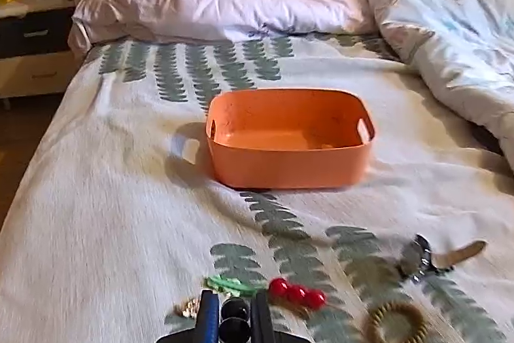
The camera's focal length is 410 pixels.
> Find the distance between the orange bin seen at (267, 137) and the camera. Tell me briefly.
That's 0.560 meters.
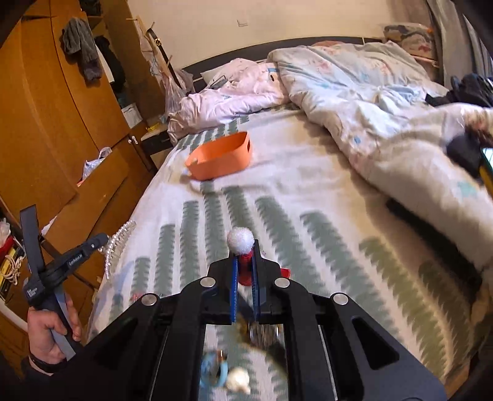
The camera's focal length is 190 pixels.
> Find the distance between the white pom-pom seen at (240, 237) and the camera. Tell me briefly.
That's 0.106 meters.
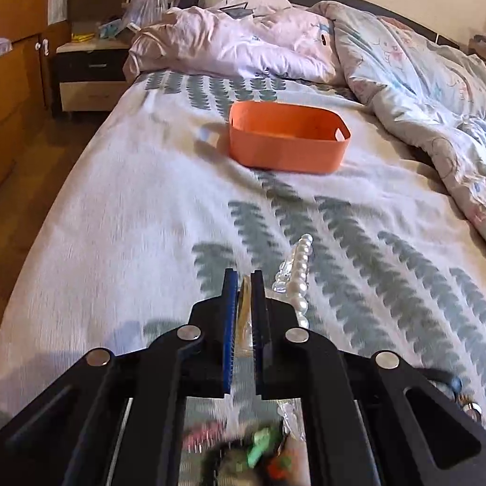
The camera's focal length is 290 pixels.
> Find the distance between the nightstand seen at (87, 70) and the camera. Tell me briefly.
That's 1.194 meters.
